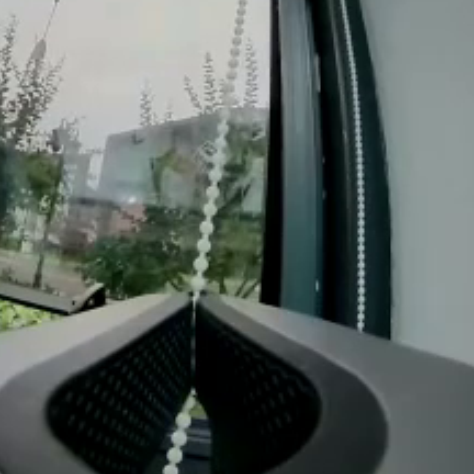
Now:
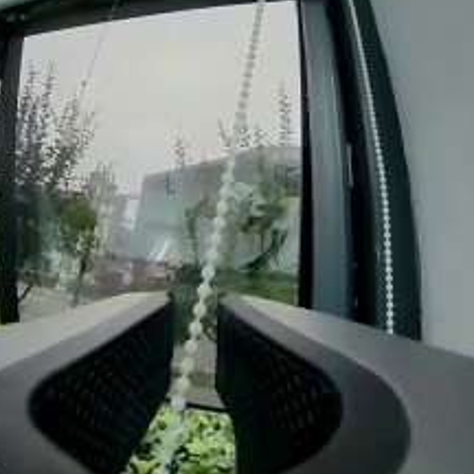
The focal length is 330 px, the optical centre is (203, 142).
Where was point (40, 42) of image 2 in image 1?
out of view
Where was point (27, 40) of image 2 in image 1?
out of view
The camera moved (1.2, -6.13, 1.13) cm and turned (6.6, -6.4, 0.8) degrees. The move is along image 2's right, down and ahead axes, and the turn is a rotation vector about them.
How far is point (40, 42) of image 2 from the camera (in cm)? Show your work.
Same point in image 1: out of view, so can't triangulate
Depth by eye ≈ 68.3 cm
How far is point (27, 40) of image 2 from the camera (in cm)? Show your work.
Same point in image 1: out of view, so can't triangulate
Depth by eye ≈ 69.5 cm
